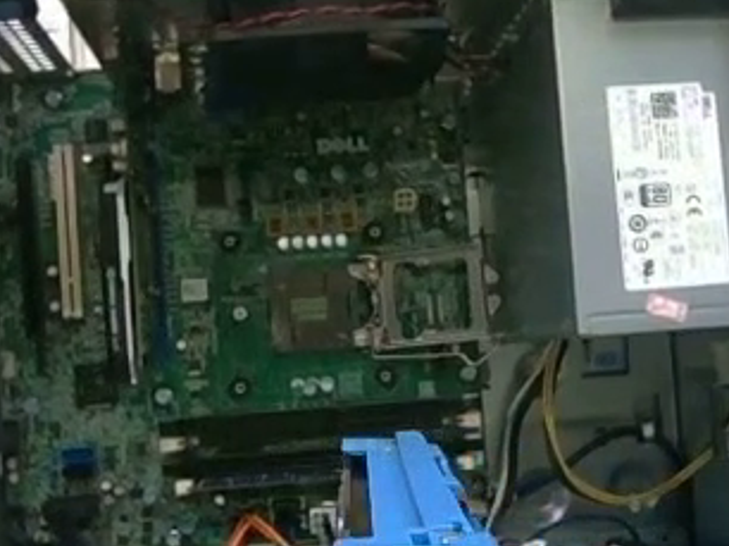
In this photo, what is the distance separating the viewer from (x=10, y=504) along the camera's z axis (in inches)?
18.18

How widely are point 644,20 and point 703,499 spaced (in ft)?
0.792

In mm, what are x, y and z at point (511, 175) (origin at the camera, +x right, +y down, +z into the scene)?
(68, -45, 440)

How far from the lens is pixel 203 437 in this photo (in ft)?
1.534

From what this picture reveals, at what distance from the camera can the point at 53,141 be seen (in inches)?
18.99

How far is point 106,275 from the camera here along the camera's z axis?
0.411 m

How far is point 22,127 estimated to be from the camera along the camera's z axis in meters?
0.482

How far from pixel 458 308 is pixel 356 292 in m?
0.054

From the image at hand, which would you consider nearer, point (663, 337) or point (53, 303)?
point (53, 303)

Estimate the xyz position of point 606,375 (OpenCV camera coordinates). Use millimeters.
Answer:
(130, 55, 507)

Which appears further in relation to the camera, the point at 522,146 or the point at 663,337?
the point at 663,337

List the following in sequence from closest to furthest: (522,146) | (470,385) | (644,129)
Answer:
(644,129) → (522,146) → (470,385)

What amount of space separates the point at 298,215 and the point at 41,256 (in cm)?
13.1

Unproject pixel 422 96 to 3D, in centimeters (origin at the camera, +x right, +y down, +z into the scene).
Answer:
(3.0, -9.2, 50.1)

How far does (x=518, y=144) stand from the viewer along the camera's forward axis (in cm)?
42.8

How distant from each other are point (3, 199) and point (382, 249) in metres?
0.194

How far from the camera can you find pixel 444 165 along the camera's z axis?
499 mm

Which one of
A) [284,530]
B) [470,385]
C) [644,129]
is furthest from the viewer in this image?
[470,385]

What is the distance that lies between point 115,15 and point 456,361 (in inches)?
9.21

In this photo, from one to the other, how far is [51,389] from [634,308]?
0.287 m

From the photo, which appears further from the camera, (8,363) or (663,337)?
(663,337)

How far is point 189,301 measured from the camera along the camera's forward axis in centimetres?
48.2

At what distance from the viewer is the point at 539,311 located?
402 mm
